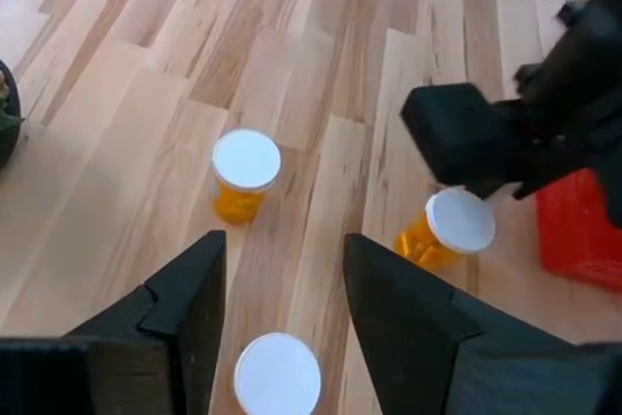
My fingers vs the orange bottle located at 247,157: how far apart, left to right? Reply in plain English. Relative to the jaws, the side-to-side position of the orange bottle located at 247,157 is 0.014 m left.
How far are the pincers' tips from the basket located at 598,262? Reply in plain English. Measured at the fingertips, my distance to the basket is 0.316 m.
How far is the round white cap located at 277,373 from my fingertips? Reply in plain English. The straight-line distance between the gripper tips and the round white cap located at 277,373 is 0.135 m.
What is the forward (approach-axis) distance from the jaw tips to the orange bottle located at 247,157? Reply in plain English. The gripper's remaining advance to be level with the orange bottle located at 247,157 is 0.172 m.
